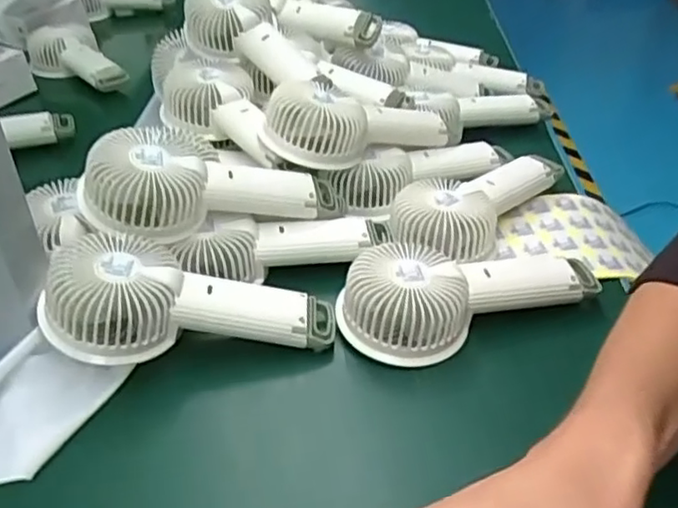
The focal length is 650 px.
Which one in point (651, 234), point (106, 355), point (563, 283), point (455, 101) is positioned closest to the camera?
point (106, 355)

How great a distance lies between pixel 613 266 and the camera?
50.0cm

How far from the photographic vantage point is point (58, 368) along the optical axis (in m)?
0.41

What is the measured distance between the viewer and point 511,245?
0.52 m

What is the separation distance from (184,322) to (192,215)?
0.09m

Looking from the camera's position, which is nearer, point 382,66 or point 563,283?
point 563,283

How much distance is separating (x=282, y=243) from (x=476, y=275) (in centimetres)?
14.3

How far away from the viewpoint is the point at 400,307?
16.46 inches

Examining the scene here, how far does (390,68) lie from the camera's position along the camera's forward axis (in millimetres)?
674

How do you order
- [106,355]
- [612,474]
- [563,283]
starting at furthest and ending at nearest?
[563,283] → [106,355] → [612,474]

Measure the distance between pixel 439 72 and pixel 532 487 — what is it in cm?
56.0

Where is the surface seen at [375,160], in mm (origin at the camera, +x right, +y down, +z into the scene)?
(31, -78, 548)

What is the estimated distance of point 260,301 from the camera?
16.83 inches

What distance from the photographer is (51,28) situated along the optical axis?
2.682ft

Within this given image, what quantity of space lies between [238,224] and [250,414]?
0.14 meters

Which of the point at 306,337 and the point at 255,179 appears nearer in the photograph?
the point at 306,337

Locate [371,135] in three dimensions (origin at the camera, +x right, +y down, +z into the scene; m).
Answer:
(0.028, -0.100, 0.554)

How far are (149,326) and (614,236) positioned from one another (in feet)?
1.23

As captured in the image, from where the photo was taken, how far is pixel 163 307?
0.40 m

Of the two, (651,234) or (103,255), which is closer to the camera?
(103,255)

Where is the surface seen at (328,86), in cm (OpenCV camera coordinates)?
(-0.9, -14.4, 56.2)

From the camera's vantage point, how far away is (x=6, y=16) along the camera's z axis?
84.2 cm

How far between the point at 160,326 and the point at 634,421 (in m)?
0.28
